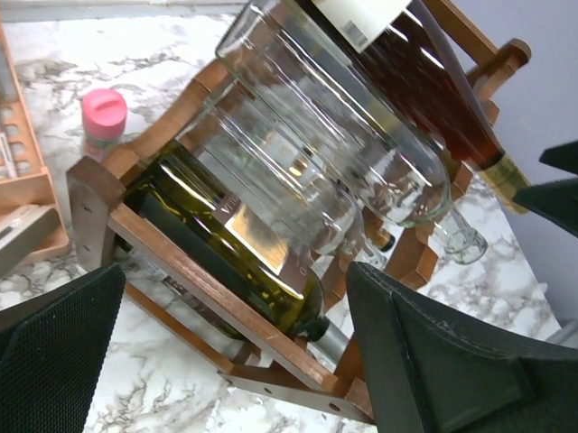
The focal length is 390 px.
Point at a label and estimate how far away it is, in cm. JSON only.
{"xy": [231, 214], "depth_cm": 31.3}
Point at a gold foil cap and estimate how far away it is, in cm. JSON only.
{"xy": [503, 176], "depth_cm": 35.0}
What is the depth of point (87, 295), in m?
0.12
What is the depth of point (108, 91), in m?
0.38
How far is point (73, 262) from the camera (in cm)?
44.0
